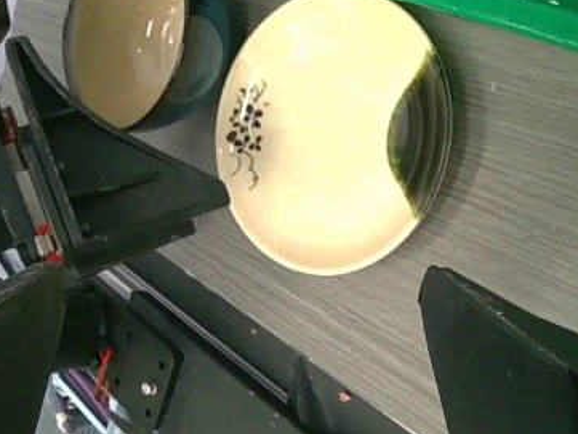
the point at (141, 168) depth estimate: 288 millimeters.
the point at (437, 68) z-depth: 292 millimeters.
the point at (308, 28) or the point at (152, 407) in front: The point at (308, 28).
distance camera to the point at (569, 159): 274 millimeters.
